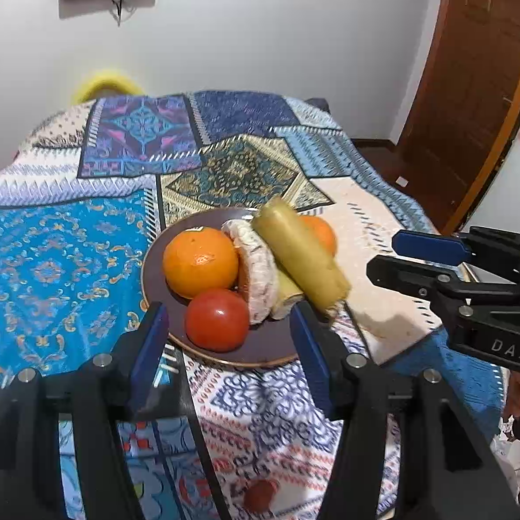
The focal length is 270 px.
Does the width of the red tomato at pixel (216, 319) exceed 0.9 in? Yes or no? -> Yes
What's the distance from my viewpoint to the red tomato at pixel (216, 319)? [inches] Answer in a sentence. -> Relative to the camera, the red tomato at pixel (216, 319) sits at a depth of 7.4 in.
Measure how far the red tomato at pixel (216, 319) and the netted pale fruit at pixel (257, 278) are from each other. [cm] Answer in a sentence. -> From the red tomato at pixel (216, 319) to the netted pale fruit at pixel (257, 278) it is 4.5 cm.
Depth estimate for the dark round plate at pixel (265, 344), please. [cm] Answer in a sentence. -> The distance between the lens and the dark round plate at pixel (265, 344) is 21.4 cm.
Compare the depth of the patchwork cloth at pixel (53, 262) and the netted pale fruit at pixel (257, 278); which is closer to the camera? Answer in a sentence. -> Depth-wise, of the patchwork cloth at pixel (53, 262) and the netted pale fruit at pixel (257, 278), the nearer is the netted pale fruit.
